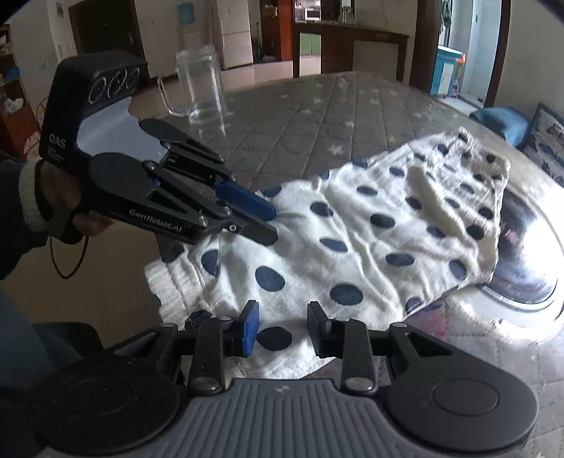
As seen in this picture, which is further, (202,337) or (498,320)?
(498,320)

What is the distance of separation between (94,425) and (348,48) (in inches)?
112.92

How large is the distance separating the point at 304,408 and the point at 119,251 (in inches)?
57.38

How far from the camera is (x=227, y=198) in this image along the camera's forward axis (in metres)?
0.226

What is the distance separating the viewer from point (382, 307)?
0.616ft

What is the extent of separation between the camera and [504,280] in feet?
0.742

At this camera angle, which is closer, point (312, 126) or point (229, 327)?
point (229, 327)

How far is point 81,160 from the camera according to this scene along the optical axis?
12.3 centimetres

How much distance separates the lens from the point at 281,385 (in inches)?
2.28

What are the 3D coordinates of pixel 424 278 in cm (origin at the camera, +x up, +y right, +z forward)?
(-2.7, 12.5, 20.6)

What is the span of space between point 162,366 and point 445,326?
236mm

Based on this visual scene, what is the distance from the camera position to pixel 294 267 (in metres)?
0.214

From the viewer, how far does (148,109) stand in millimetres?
2535

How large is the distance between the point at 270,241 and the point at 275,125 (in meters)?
0.324

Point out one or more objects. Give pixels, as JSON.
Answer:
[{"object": "clear glass pitcher", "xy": [199, 85]}]

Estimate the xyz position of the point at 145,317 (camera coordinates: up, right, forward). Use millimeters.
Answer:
(-299, -594, 984)

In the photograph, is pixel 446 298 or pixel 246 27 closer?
pixel 446 298

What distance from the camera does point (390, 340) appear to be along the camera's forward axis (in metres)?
0.082
